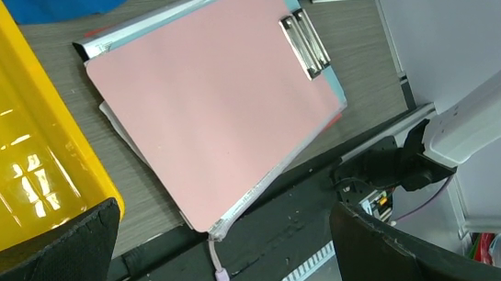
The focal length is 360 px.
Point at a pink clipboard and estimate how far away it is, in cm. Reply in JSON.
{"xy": [215, 100], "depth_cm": 44.0}
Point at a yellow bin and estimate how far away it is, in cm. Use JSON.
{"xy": [21, 170], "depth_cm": 32.9}
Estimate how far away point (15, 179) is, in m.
0.325
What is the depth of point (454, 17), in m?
0.733
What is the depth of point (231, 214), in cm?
43.5
